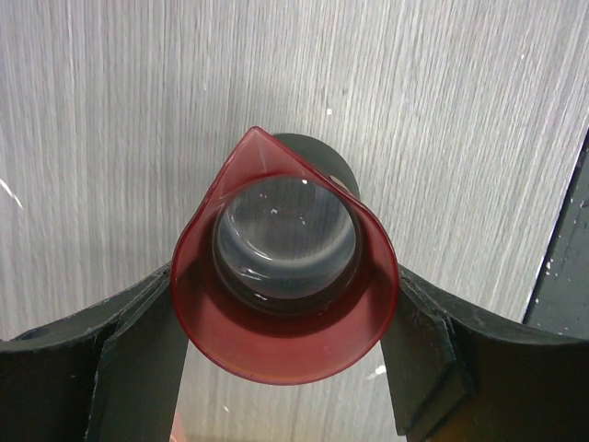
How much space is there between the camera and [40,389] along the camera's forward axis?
5.5cm

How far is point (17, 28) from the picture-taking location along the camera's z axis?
209mm

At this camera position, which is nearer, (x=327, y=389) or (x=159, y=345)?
(x=159, y=345)

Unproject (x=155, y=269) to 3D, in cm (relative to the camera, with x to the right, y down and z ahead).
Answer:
(-9.8, 3.2, 25.2)

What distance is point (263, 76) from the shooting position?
221 millimetres

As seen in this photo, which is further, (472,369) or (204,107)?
(204,107)

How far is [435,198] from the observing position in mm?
246

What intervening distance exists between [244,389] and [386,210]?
0.577 feet

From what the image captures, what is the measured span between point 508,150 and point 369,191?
96 millimetres

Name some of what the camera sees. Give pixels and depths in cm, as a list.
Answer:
- black cup (285,239): 24.2 cm

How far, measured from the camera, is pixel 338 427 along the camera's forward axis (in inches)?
11.63

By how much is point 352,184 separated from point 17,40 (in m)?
0.218

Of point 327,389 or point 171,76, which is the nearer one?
point 171,76

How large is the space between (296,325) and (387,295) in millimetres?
39

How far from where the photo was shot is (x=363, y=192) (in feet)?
0.796

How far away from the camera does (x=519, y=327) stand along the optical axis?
7.9cm

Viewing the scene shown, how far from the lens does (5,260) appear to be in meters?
0.246

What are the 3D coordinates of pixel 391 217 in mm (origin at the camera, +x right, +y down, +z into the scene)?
(66, -4, 248)
